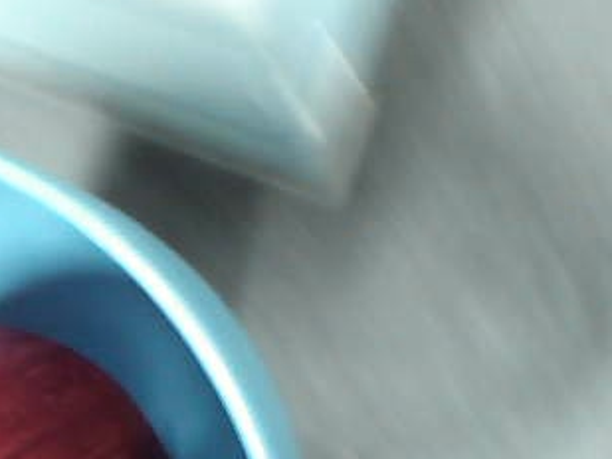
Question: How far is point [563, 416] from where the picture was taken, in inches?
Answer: 6.9 inches, roughly.

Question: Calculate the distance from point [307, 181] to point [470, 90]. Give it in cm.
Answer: Best guess: 3.8 centimeters.

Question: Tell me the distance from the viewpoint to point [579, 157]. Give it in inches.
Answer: 6.9 inches, roughly.

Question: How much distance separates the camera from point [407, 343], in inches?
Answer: 7.3 inches or so.

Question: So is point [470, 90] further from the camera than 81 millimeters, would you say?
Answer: Yes

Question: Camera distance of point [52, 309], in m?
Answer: Looks like 0.150 meters.

